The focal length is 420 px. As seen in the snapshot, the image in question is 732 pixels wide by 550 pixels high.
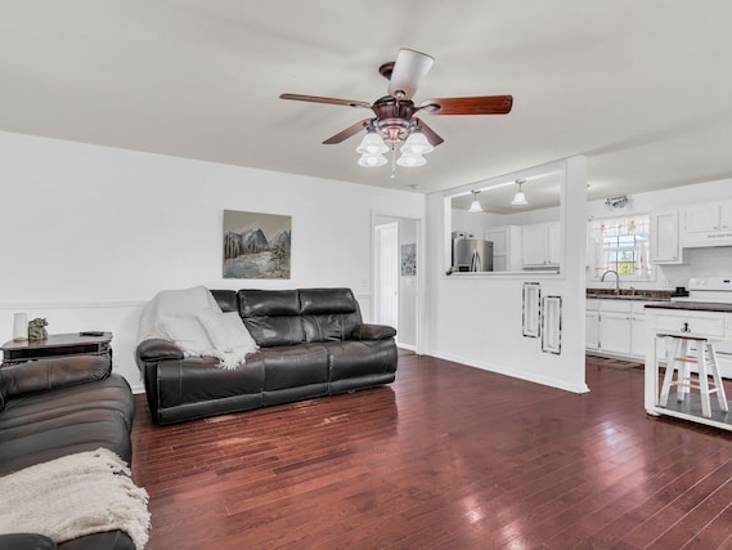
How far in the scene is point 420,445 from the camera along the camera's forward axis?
2.88 metres

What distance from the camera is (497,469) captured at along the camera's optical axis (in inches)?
98.8

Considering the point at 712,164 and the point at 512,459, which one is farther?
the point at 712,164

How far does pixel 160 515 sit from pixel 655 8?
10.8 feet

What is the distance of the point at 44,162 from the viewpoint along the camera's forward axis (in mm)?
3783

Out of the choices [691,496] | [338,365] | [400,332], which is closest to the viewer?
[691,496]

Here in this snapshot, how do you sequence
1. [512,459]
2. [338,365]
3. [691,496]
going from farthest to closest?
[338,365]
[512,459]
[691,496]

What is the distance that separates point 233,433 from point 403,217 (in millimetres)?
3828

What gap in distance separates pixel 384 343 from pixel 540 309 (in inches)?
69.9

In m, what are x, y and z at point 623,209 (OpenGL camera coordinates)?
(3.80, 0.97, -6.18)

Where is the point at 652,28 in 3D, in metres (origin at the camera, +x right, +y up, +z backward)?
(1.42, 1.21, -2.07)

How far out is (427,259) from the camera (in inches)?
243

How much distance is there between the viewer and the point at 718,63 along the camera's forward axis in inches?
93.8

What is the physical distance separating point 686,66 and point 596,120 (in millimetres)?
842

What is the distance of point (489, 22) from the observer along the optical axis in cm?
202

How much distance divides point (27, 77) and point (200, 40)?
4.31 ft

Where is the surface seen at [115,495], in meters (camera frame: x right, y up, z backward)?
(-0.78, -0.68, -1.31)

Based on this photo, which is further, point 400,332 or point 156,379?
point 400,332

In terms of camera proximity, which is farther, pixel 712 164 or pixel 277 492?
pixel 712 164

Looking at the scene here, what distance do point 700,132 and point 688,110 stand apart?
25.6 inches

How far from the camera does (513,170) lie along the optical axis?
4805 mm

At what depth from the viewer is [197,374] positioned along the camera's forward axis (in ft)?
10.9

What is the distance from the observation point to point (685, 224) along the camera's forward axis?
5313 mm
